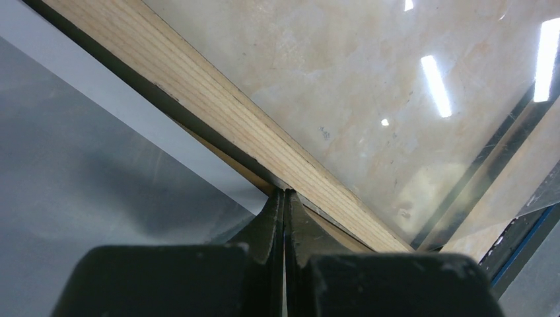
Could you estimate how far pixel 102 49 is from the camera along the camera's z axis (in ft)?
0.322

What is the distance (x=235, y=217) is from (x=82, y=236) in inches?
2.56

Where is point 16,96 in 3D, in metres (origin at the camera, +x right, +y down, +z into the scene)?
(-0.086, -0.020, 0.090)

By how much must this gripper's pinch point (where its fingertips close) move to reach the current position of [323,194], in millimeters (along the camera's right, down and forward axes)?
(21, 0, 6)

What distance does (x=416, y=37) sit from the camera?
0.168 metres

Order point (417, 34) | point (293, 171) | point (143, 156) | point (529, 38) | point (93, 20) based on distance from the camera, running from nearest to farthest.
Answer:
point (93, 20), point (143, 156), point (293, 171), point (417, 34), point (529, 38)

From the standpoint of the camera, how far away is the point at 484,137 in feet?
0.790

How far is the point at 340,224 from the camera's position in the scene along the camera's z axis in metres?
0.168

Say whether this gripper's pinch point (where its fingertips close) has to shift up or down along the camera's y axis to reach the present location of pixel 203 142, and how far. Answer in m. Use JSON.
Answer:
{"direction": "up", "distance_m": 0.026}

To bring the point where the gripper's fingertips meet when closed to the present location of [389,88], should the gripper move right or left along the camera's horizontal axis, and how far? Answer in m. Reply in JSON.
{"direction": "right", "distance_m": 0.063}

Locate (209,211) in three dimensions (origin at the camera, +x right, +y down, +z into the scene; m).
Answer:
(-0.036, 0.025, 0.138)

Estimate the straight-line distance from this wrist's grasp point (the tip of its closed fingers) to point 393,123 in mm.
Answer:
89

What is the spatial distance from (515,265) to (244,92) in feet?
1.523

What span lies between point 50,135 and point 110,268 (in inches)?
3.63

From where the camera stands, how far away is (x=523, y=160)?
0.291 meters

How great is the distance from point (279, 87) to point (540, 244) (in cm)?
48.9

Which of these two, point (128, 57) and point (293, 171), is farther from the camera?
point (293, 171)

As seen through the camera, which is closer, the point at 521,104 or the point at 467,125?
the point at 467,125

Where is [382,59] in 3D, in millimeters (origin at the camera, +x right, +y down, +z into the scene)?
(56, -56, 161)

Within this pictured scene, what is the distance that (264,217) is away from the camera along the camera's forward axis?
103 mm

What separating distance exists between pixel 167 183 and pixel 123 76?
46mm

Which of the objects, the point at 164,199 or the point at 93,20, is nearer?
the point at 93,20

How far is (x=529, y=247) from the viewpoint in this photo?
0.393 meters

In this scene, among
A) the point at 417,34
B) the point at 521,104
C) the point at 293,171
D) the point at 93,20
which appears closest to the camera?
the point at 93,20

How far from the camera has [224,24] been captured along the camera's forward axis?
0.380ft

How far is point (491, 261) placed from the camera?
0.353 m

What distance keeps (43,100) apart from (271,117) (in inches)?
3.44
